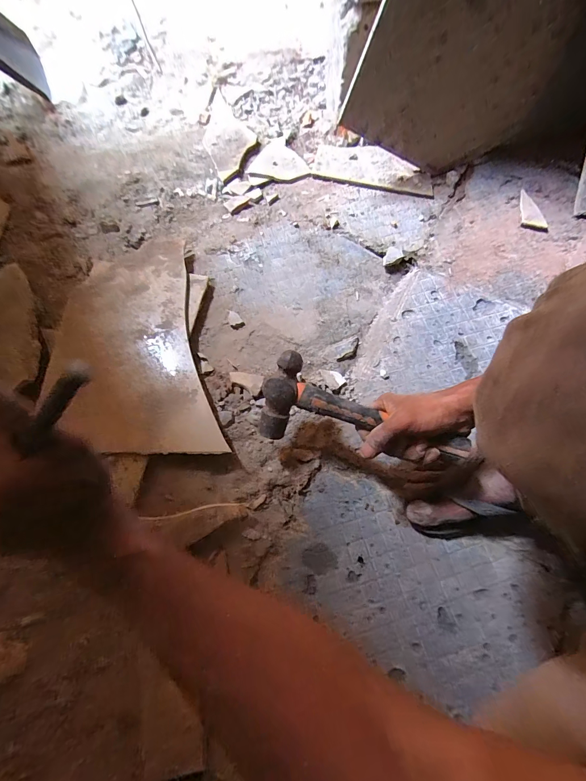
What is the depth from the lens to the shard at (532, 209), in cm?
68.3
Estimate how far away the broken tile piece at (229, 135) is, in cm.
76.3
